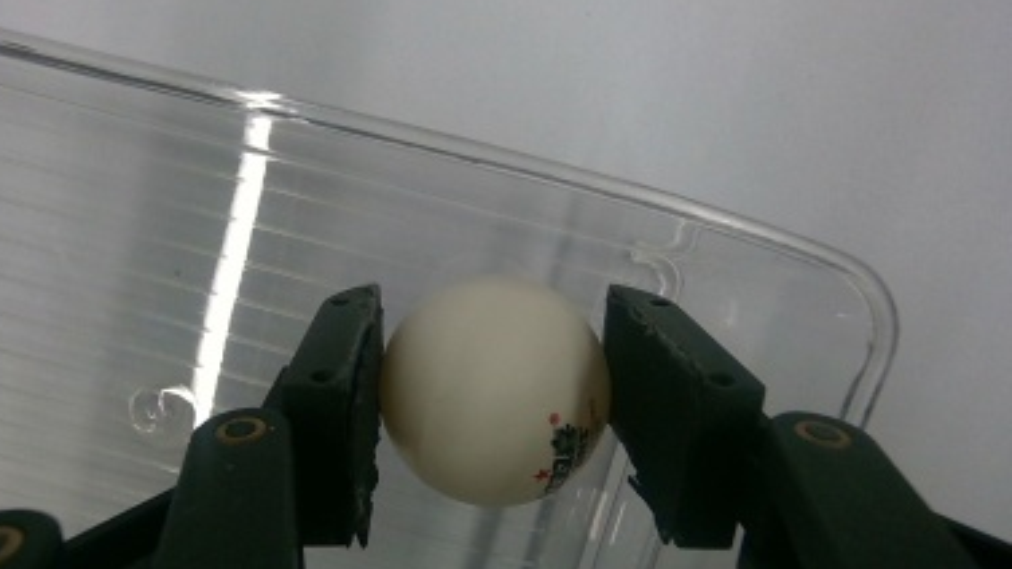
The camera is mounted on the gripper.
> Which one is farther, camera-wise: the tray or the ball?
A) the ball
B) the tray
B) the tray
